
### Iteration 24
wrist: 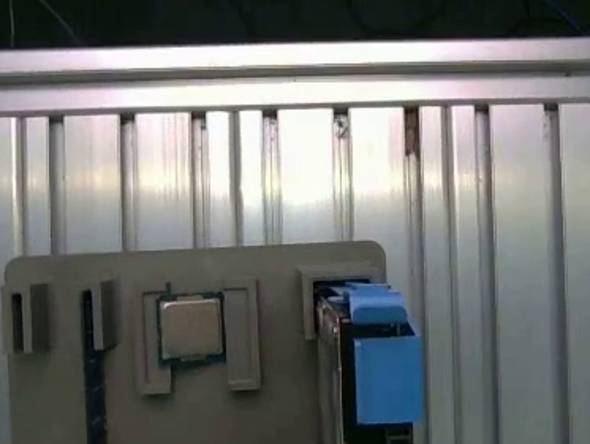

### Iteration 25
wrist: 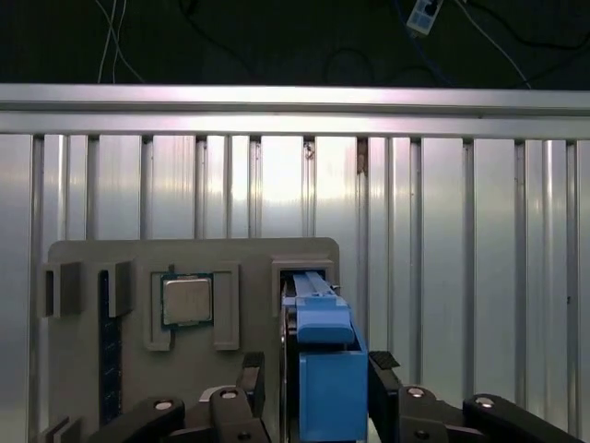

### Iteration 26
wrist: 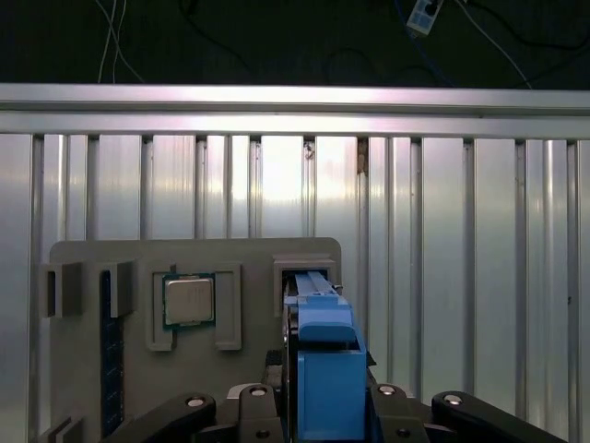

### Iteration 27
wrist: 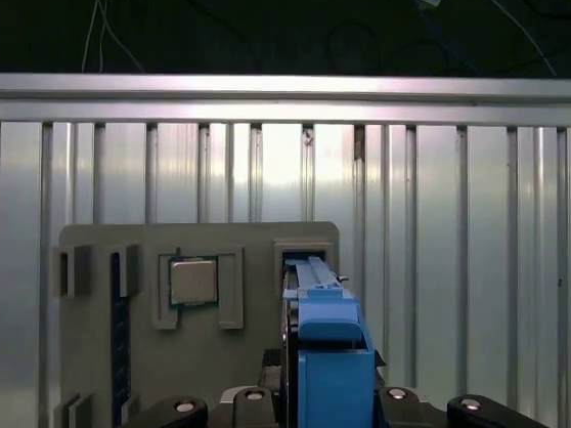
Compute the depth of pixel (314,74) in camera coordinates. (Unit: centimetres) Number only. 115.3
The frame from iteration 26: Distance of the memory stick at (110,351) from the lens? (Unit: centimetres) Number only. 24.1
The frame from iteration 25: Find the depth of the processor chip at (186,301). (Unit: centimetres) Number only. 24.9
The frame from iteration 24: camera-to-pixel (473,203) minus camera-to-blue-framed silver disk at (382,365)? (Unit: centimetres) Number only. 16.6
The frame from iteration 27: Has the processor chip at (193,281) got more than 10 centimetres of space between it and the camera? yes
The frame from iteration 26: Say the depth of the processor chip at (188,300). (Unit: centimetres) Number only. 24.9
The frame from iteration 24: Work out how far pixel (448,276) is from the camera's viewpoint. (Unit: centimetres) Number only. 35.4
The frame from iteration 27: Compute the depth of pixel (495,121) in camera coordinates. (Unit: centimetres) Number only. 31.3
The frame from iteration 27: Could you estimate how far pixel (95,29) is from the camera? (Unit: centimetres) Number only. 115.3
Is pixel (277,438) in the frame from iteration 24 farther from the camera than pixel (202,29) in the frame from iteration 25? no
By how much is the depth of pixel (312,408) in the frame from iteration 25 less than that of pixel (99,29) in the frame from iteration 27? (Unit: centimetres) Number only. 104.0
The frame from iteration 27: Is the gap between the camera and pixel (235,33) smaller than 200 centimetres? yes
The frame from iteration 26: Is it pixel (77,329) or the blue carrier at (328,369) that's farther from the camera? pixel (77,329)
